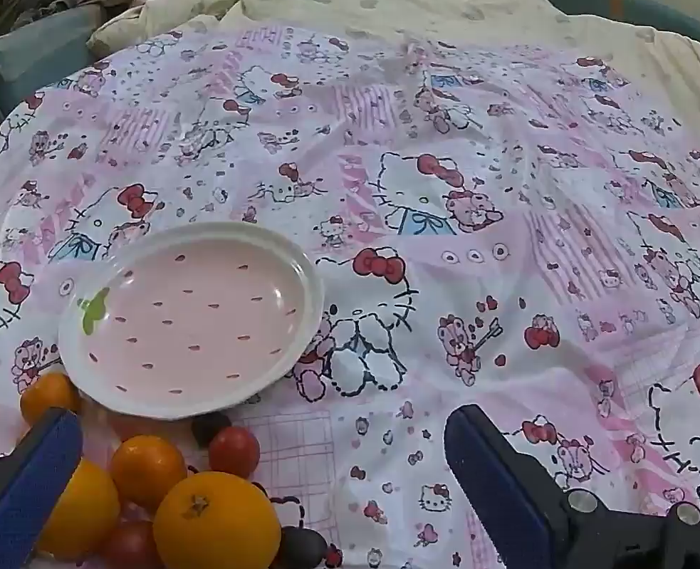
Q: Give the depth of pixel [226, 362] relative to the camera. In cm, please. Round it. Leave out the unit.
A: 29
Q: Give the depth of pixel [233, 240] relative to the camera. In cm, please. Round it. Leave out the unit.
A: 36
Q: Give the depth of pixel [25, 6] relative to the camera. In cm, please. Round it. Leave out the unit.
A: 61
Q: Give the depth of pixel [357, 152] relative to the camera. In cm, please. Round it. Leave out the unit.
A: 48
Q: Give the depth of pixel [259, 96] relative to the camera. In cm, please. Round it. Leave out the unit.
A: 59
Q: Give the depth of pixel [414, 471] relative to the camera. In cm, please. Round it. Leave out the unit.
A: 23
